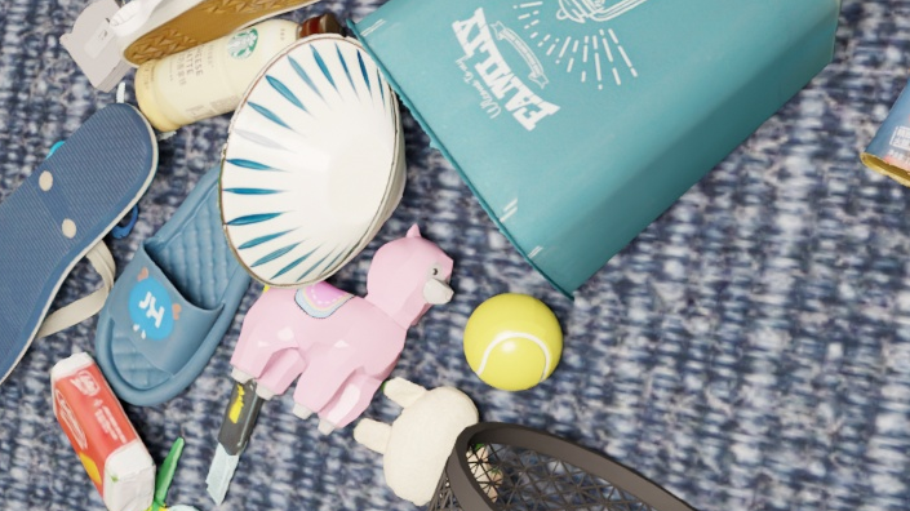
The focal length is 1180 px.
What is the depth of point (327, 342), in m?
0.802
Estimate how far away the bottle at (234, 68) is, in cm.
89.2
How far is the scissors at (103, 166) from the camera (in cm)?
96.7
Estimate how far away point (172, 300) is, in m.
0.879
